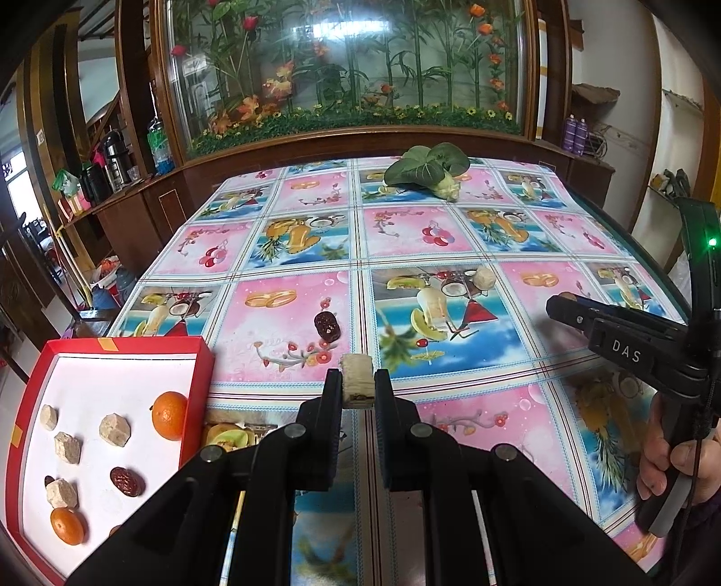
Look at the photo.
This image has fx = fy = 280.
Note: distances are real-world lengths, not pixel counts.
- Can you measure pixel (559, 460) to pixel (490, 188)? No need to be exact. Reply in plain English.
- The direct distance between pixel (559, 460) and pixel (490, 188) works out to 45 centimeters.
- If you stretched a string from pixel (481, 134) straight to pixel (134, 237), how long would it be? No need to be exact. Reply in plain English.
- The segment joining pixel (481, 134) and pixel (134, 237) has a length of 179 centimeters.
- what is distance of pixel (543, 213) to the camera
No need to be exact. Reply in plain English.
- Along the camera's viewing axis, pixel (543, 213) is 37 centimeters out.
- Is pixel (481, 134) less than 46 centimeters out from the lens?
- No
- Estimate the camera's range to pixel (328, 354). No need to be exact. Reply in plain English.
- Relative to the camera, pixel (328, 354) sits at a depth of 21 centimeters.
